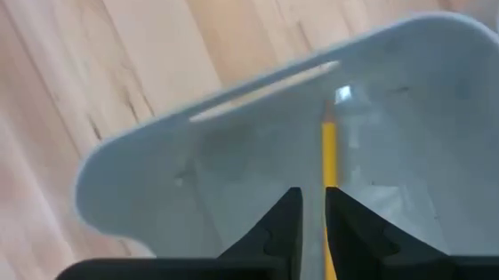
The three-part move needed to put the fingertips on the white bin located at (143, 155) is 68mm left, 12mm up and 12mm forward.
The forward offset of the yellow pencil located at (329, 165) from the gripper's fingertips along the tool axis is 50mm.
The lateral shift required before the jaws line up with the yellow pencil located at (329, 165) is 14mm right.
